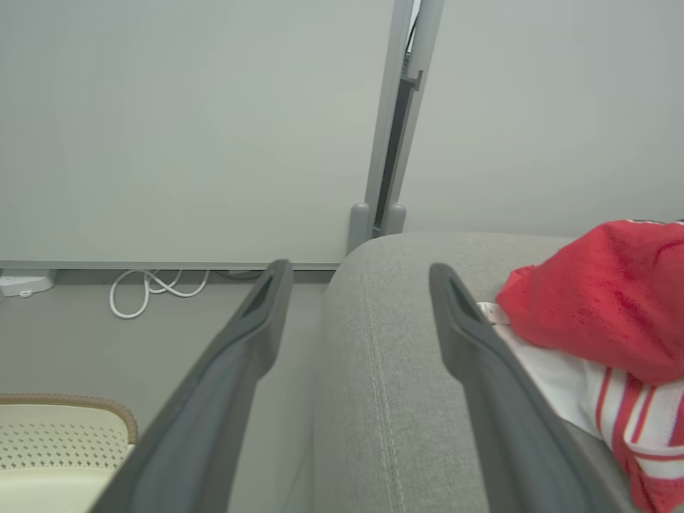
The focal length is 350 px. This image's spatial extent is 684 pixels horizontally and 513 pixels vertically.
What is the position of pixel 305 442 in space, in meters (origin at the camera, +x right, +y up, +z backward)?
(-0.059, -0.299, -0.559)

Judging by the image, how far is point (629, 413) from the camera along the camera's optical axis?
0.196 m

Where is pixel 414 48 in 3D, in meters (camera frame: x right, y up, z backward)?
(0.118, 0.344, -0.558)

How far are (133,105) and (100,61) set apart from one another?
71 mm

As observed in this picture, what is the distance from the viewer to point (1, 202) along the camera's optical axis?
0.642 meters

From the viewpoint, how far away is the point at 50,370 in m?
0.617

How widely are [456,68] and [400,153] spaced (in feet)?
0.566

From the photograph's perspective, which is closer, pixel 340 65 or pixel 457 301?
pixel 457 301

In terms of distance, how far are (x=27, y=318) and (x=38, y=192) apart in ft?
0.846

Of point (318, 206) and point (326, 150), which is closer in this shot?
point (326, 150)

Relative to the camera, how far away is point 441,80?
587mm

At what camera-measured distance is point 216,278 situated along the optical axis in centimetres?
84.9

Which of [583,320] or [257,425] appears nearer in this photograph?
[583,320]

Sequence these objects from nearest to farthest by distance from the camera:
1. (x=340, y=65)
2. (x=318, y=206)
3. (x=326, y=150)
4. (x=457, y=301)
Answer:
(x=457, y=301) → (x=340, y=65) → (x=326, y=150) → (x=318, y=206)

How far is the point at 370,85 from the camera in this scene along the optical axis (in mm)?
586

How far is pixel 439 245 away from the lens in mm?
413

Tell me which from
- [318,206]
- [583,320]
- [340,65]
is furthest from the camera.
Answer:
[318,206]

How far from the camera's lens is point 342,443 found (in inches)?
10.74

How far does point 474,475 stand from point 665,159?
0.884 metres

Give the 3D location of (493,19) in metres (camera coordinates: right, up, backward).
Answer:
(0.243, 0.382, -0.532)

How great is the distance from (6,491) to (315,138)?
683mm

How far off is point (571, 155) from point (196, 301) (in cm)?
86.5

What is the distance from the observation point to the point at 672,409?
7.23 inches
